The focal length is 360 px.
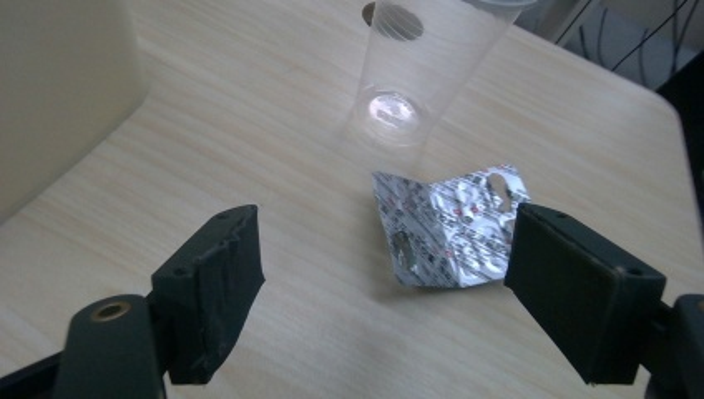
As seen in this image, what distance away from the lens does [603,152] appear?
0.838 ft

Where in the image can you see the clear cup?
(415,75)

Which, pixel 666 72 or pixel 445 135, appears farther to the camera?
pixel 666 72

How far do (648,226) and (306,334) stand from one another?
0.737 ft

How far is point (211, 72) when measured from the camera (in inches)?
8.17

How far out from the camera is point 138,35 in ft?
0.687

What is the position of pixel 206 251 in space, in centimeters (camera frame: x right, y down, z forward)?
(-2.8, 1.0, 7.1)

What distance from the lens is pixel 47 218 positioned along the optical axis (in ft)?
0.483

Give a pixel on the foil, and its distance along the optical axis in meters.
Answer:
[445, 226], 0.176 meters

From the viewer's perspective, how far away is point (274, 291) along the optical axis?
0.504ft

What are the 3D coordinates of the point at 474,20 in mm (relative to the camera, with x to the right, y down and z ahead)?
(48, -69, 139)

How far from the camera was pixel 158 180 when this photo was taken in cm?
16.7

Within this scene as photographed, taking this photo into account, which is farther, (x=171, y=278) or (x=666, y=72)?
(x=666, y=72)

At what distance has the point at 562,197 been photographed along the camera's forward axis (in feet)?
0.729

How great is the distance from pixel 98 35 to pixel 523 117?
249 mm

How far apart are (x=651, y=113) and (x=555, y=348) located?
0.245m

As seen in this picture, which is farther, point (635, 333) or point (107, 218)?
point (107, 218)

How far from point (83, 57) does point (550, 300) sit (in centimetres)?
17.8

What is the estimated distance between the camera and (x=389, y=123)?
0.652ft
